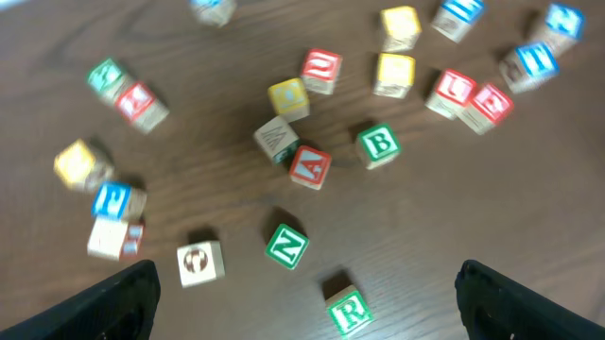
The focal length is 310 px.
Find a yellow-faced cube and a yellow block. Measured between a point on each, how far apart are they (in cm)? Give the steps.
Yellow-faced cube: pixel (288, 97), depth ≈ 29.1 cm
Yellow block: pixel (395, 65), depth ≈ 29.5 cm
Difference across the image ≈ 10.7 cm
Depth difference = 29.5 − 29.1 = 0.4 cm
Straight-line distance = √(difference across the image² + depth difference²) = √(10.7² + 0.4²) = 10.7 cm
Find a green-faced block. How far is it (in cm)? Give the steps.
Position in the image: (288, 244)
Opposite edges: (278, 261), (296, 231)
Size in pixels = √((296 − 278)² + (261 − 231)²) = 35 px
True size ≈ 2.9 cm
Distance from the camera = focal length × true size / size in pixels = 310 × 2.9 / 35 = 25.7 cm
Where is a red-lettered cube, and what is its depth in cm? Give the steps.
Position in the image: (322, 62)
Opposite edges: (315, 90), (326, 51)
Size in pixels = √((326 − 315)² + (90 − 51)²) = 41 px
True size ≈ 4.0 cm
Distance from the camera = focal length × true size / size in pixels = 310 × 4.0 / 41 = 30.2 cm
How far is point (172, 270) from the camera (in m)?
0.288
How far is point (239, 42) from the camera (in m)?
0.342
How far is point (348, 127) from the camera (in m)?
0.315
